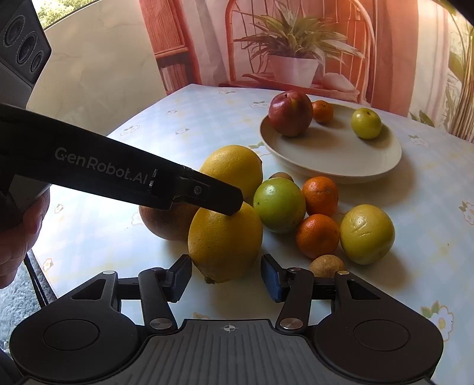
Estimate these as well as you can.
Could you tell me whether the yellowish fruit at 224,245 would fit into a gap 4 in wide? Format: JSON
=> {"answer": true}
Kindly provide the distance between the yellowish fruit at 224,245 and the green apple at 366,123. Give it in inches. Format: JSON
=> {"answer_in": 10.5}
